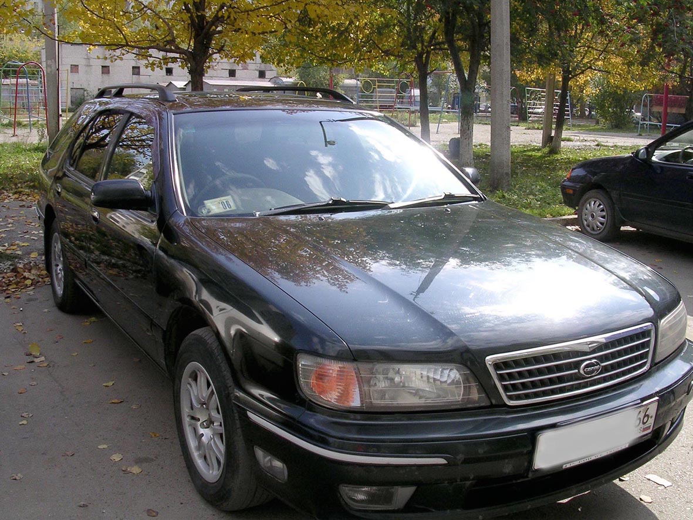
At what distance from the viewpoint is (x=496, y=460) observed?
235cm

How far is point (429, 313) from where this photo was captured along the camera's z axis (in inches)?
101

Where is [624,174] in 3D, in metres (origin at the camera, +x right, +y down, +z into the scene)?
(3.10, -0.95, 8.23)

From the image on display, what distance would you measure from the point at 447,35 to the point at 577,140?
42.9ft

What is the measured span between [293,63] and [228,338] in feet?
42.6

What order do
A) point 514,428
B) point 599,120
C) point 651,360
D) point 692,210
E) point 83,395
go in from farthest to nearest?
1. point 599,120
2. point 692,210
3. point 83,395
4. point 651,360
5. point 514,428

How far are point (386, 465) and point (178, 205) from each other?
1.77m

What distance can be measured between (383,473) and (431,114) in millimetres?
40360

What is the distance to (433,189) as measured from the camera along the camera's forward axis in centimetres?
409

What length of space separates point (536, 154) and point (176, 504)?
56.7 feet

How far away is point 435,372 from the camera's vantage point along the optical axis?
2426 millimetres

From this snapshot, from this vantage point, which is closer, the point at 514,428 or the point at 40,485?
the point at 514,428

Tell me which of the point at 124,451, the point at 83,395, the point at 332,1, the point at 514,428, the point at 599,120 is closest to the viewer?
the point at 514,428

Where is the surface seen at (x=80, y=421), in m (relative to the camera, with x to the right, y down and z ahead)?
(-1.41, 0.85, 3.89)

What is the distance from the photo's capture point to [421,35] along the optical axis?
14.1m

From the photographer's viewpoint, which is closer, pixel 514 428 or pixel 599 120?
pixel 514 428

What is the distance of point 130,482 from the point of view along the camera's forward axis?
10.7 feet

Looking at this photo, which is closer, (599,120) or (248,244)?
(248,244)

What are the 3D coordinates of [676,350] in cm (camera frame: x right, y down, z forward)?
(136, 37, 303)

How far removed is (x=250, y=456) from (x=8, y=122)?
29.8m

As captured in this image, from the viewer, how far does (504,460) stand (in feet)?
7.74

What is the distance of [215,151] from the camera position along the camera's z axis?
149 inches

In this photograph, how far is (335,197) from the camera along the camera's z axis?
3730 mm
